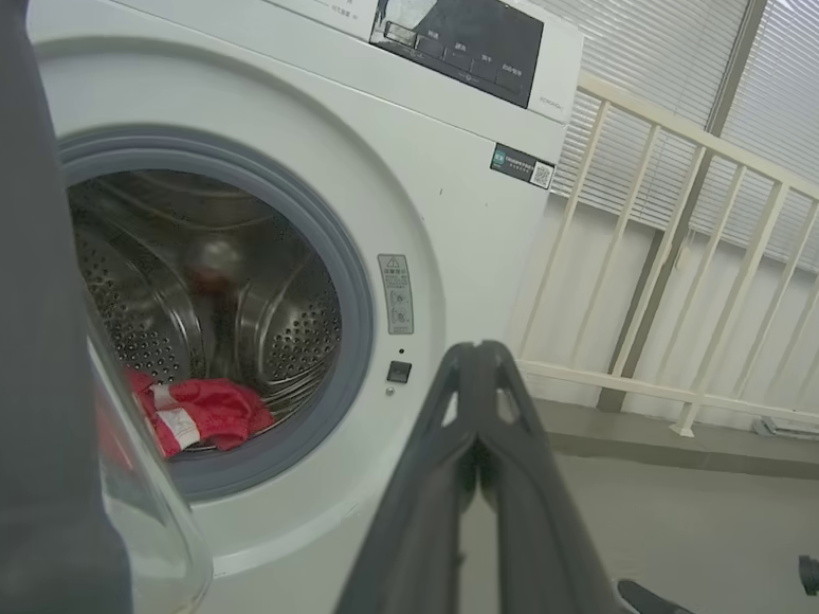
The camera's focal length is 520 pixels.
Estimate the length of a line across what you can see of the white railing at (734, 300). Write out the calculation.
True span ≈ 88.9 cm
Edge pixels: (675, 430), (793, 173)
Apparent span = √((793 − 675)² + (430 − 173)²) = 283 px
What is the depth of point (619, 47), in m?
1.443
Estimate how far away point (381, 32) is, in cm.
37.4
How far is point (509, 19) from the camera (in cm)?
40.2
